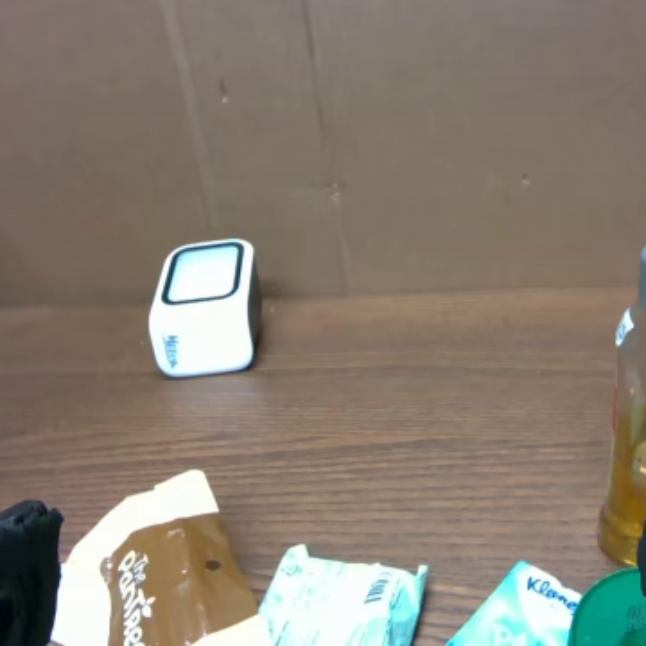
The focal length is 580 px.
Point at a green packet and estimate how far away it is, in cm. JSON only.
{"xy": [338, 603], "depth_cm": 27.1}
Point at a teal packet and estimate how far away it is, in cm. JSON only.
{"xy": [521, 618], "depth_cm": 24.6}
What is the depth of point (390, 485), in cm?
36.9
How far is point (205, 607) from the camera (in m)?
0.250
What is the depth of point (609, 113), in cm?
52.3
